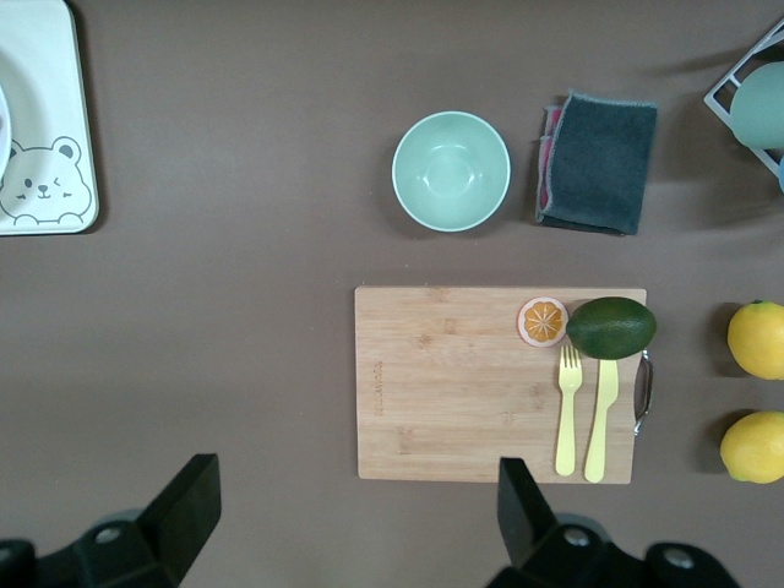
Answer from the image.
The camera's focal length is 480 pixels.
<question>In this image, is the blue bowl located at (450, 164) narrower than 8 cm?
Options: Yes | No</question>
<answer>No</answer>
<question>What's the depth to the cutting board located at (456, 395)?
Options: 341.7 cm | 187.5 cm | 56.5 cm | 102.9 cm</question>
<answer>56.5 cm</answer>
